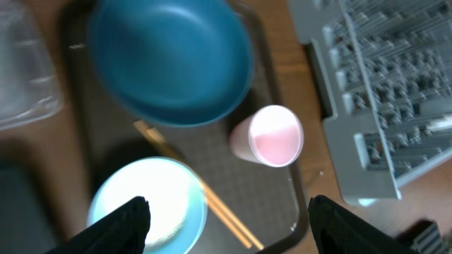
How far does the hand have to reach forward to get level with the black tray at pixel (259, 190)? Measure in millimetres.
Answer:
208 mm along the approach axis.
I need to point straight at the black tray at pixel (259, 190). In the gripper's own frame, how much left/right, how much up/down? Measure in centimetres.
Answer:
Move the gripper 5.0 cm right and 17.3 cm down.
